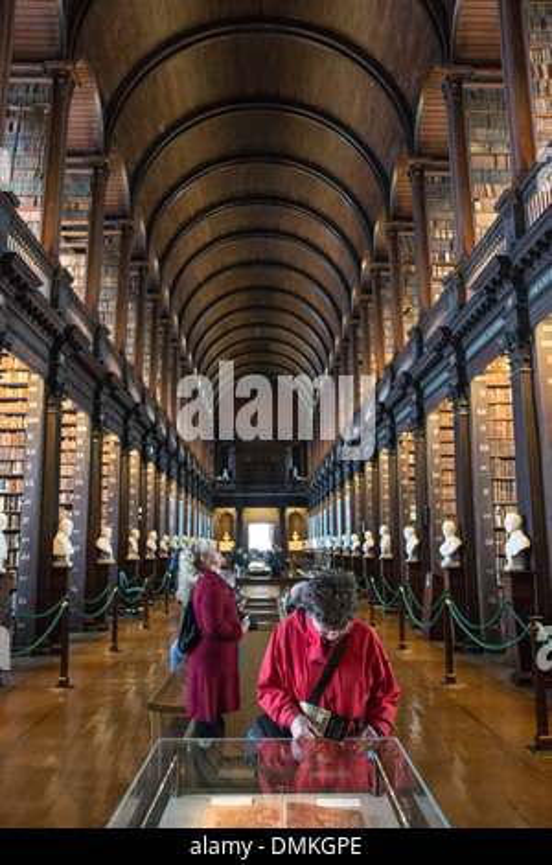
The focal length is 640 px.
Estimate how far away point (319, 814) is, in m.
1.72
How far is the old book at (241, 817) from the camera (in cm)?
173.3
